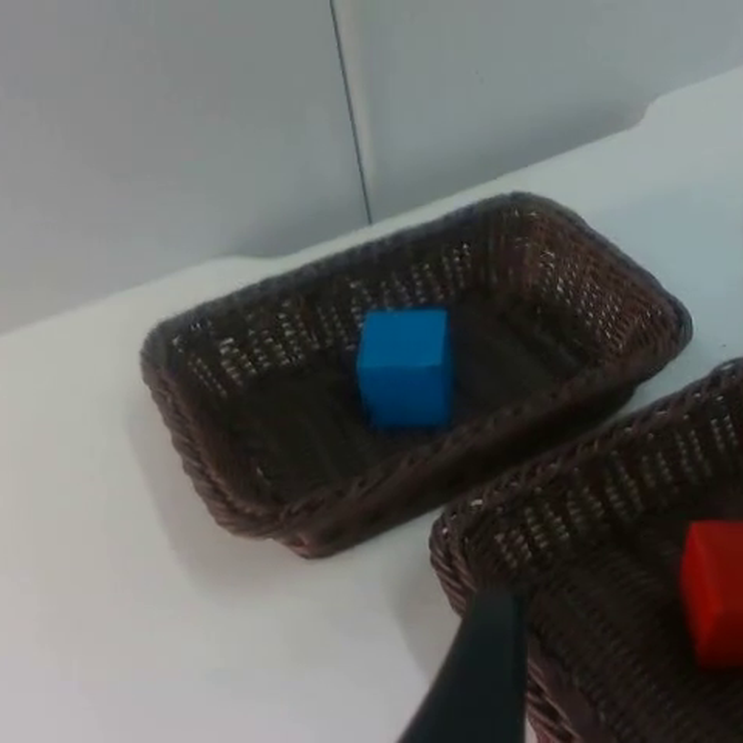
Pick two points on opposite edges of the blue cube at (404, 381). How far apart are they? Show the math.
True size ~ 7.0 cm
Endpoints: (404, 310), (404, 426)
Apparent size = 426 - 310 = 116 px
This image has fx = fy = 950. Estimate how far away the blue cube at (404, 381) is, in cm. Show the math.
Distance = focal length * true size / apparent size = 950 * 7.0 / 116 = 57.3 cm
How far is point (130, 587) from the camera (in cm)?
52.7
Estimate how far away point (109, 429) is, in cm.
61.8
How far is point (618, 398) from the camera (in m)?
0.550
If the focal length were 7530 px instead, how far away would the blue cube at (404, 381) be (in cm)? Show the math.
Distance = focal length * true size / apparent size = 7530 * 7.0 / 116 = 454.4 cm
